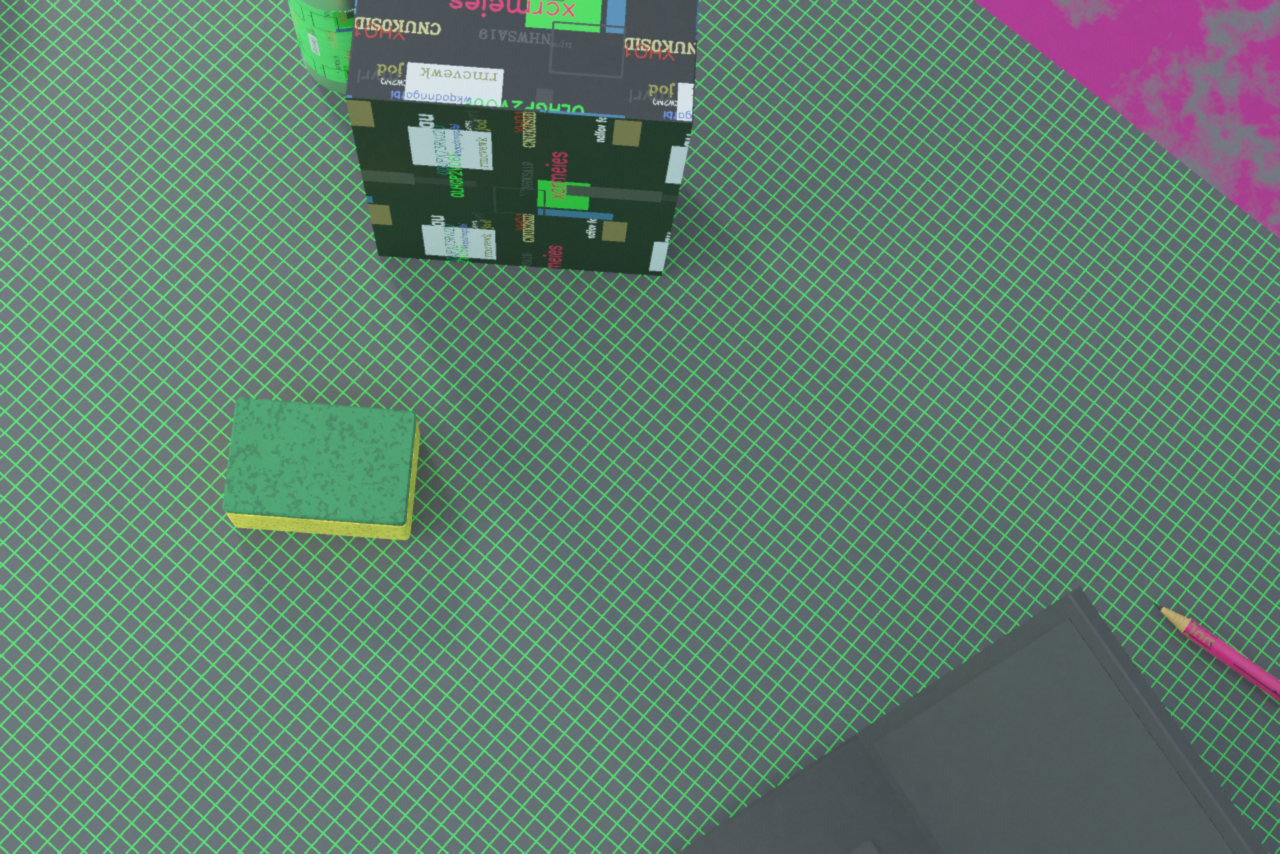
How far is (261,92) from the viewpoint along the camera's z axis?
1064 millimetres

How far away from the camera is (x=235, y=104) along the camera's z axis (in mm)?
1061

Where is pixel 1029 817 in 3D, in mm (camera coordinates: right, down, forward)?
(182, 182, 878)

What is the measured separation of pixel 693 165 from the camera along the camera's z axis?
42.03 inches

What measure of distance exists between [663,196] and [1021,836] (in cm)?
35.5

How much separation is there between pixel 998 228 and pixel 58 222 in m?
0.525

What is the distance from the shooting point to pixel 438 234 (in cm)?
100.4

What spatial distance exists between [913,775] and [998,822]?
5.8 cm

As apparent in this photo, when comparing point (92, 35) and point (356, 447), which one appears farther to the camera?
point (92, 35)

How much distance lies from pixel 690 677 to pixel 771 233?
25.5 cm

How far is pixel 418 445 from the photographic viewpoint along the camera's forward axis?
1008mm

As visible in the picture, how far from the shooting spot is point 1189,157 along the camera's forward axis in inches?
78.78

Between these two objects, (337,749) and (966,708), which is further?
(337,749)

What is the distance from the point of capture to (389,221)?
99.0cm

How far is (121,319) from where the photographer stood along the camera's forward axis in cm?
102.3

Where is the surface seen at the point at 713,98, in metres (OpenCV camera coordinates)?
(0.042, -0.189, 1.080)

